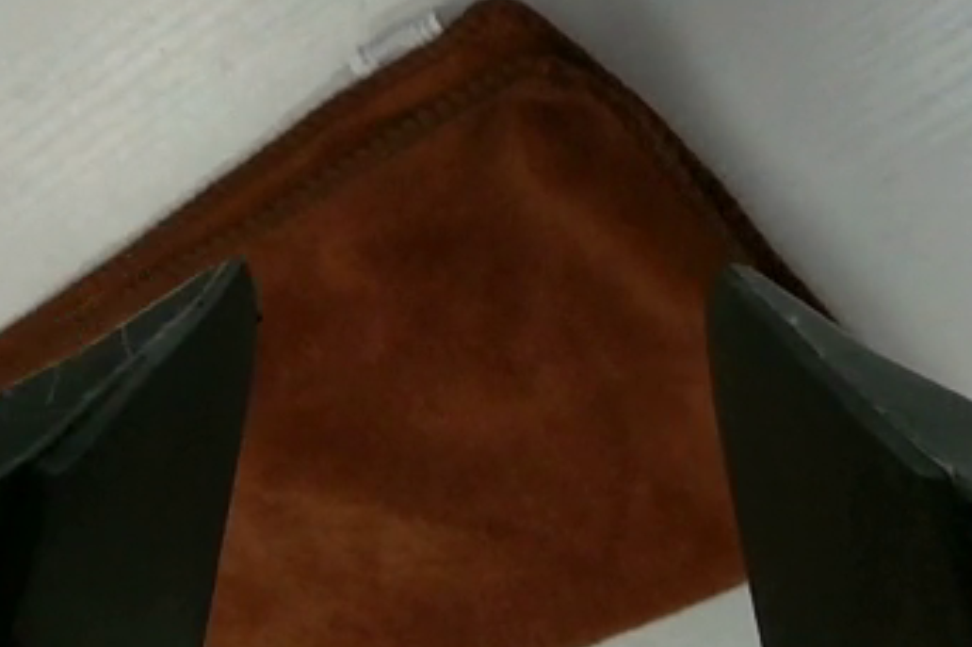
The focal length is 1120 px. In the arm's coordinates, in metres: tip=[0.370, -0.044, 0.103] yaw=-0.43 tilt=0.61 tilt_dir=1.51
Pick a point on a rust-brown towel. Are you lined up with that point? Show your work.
Rust-brown towel: pixel (481, 481)
Spot straight below the gripper: (581, 128)
Error right in the image ≈ -0.024 m
Error up in the image ≈ -0.094 m
Image right, in the arm's axes = (cos(yaw), sin(yaw)) = (cos(-0.43), sin(-0.43)) = (0.909, -0.417)
Image up, in the arm's axes = (-sin(yaw), cos(yaw)) = (0.417, 0.909)
Move = error right × image right + error up × image up = -0.024 × (0.909, -0.417) + (-0.094) × (0.417, 0.909) = (-0.061, -0.075) m
Target = tip + move = (0.370, -0.044) + (-0.061, -0.075) = (0.309, -0.119) m
Length of the move = √((-0.061)² + (-0.075)²) = 0.097 m
Lined up (within 0.02 m)? 0.097 ≥ 0.02, so no
